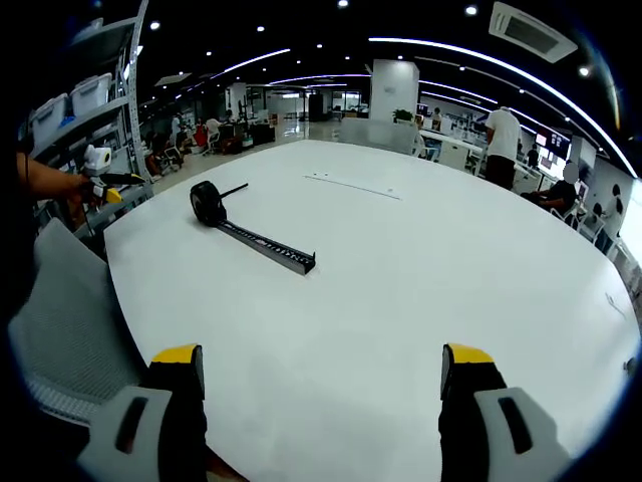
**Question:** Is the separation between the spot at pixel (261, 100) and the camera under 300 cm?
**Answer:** No

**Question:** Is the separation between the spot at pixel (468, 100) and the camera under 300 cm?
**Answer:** No

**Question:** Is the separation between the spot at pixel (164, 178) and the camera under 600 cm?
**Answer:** Yes

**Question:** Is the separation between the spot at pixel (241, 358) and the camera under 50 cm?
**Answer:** Yes

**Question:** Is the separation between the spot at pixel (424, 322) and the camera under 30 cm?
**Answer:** Yes

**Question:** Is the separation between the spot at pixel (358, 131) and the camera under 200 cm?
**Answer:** Yes

